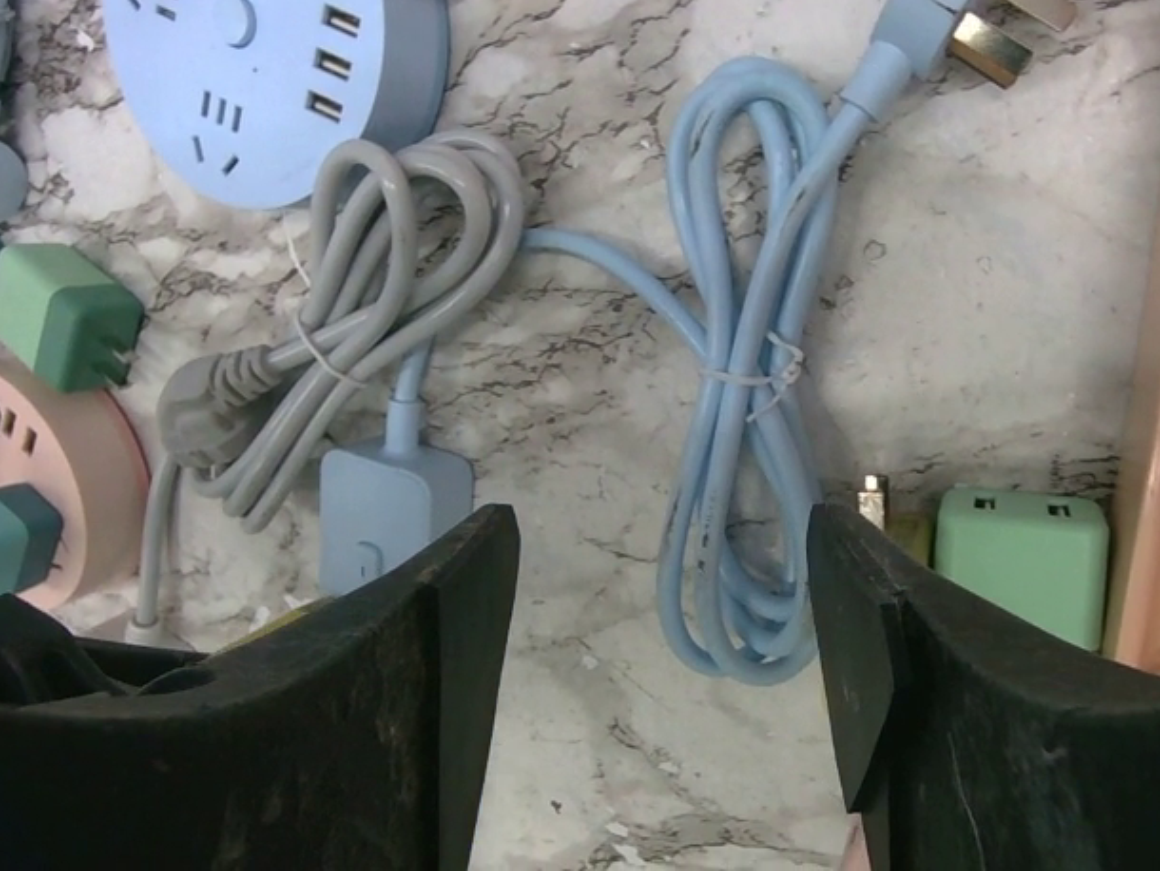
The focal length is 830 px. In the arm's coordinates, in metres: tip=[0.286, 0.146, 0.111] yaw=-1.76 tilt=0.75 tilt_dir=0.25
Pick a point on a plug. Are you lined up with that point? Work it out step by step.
Plug: at (65, 314)
Going straight down, the gripper lands at: (777, 434)
Error right in the image: about -0.267 m
Error up in the image: about 0.026 m
Image right, in the arm's axes = (cos(yaw), sin(yaw)) = (cos(-1.76), sin(-1.76)) = (-0.188, -0.982)
Image up, in the arm's axes = (-sin(yaw), cos(yaw)) = (0.982, -0.188)
Move = error right * image right + error up * image up = -0.267 * (-0.188, -0.982) + 0.026 * (0.982, -0.188) = (0.076, 0.257) m
Target = tip + move = (0.286, 0.146) + (0.076, 0.257) = (0.362, 0.403) m
Length of the move = sqrt(0.076^2 + 0.257^2) = 0.268 m
Lined up (within 0.02 m)? 0.268 >= 0.02, so no
